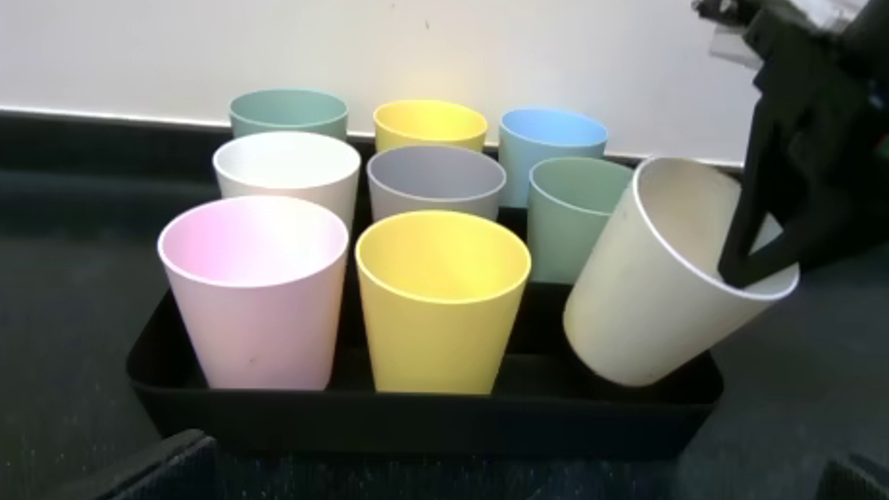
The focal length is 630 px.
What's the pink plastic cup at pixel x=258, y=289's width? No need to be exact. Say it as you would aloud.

six centimetres

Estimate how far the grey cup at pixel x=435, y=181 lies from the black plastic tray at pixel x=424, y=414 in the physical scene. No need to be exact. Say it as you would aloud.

fourteen centimetres

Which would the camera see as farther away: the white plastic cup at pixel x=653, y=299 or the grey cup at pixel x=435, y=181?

the grey cup

